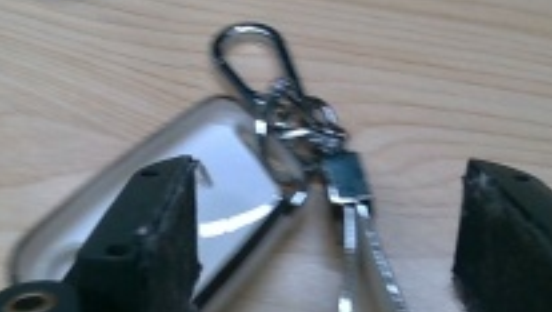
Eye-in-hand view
Relative to the camera, the key fob located at <233, 174> sits at a depth of 133 mm.
Between pixel <28, 14> and pixel <278, 185>, the one lying at greater depth is pixel <28, 14>.
Looking through the camera, pixel <481, 65> is about 168 mm away.
Checking pixel <249, 38> against pixel <340, 177>, the farther from the camera turns out to be pixel <249, 38>.
